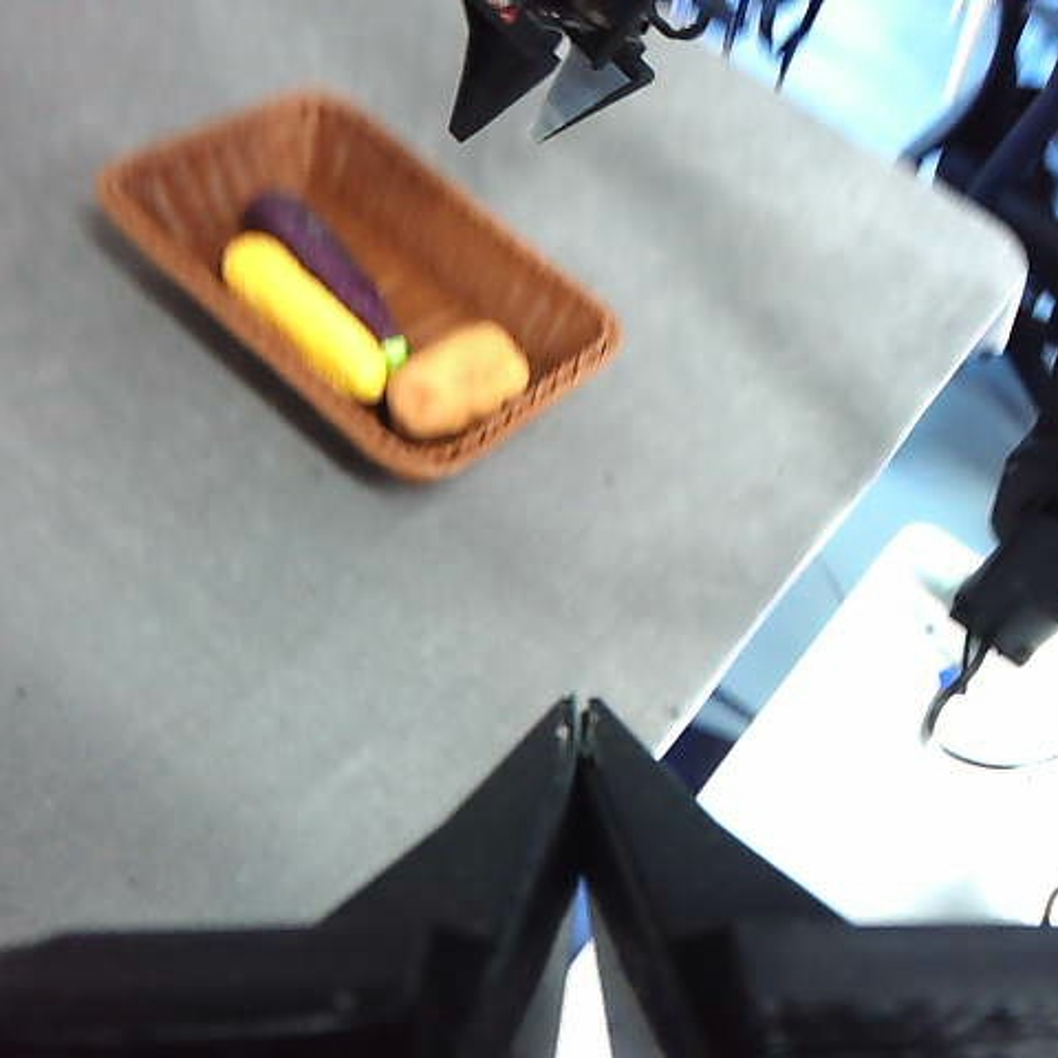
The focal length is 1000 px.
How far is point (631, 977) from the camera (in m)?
0.089
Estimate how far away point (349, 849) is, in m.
0.468
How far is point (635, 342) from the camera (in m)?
0.703
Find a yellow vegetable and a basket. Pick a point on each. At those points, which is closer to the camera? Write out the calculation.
Yellow vegetable: at (261, 270), depth ≈ 58.3 cm
Basket: at (441, 258), depth ≈ 67.7 cm
Depths: 58.3 < 67.7
Closer to the camera: yellow vegetable
